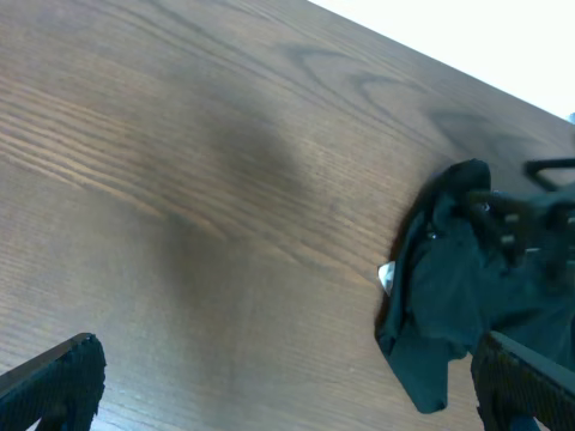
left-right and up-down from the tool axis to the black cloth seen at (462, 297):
Right: 183 mm; down: 173 mm.
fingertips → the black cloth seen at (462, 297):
351 mm.
